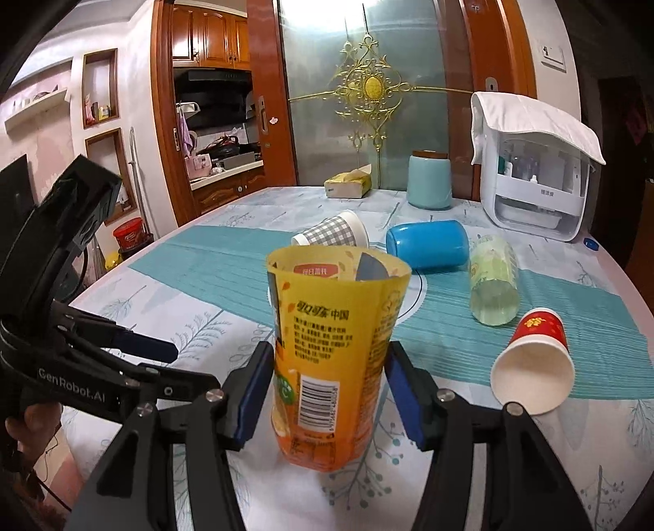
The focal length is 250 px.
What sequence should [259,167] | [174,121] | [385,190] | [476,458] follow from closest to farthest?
[476,458] < [385,190] < [174,121] < [259,167]

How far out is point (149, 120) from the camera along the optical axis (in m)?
0.945

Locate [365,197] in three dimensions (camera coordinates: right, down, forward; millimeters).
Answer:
(101, -224, 640)

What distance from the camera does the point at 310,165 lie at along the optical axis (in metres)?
0.816

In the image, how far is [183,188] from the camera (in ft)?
3.856

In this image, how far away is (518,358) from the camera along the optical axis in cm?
14.1

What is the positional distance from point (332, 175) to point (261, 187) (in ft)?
4.067

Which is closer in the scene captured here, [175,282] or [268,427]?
[268,427]

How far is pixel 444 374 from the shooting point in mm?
190

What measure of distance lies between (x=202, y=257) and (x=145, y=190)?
1442 mm

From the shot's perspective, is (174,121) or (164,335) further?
(174,121)

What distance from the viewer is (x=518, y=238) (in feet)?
1.287

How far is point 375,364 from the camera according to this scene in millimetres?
103

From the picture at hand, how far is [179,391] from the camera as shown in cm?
11.2

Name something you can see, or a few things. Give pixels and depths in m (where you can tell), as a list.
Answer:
- orange juice-label cup (331, 360): 0.094 m
- tissue box (348, 184): 0.623 m
- teal canister (429, 179): 0.501 m
- red paper cup (534, 362): 0.135 m
- white appliance (536, 184)

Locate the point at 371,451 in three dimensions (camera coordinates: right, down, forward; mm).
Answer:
(31, 118, 144)

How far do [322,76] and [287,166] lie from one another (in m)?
0.360

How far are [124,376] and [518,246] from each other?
54.3cm
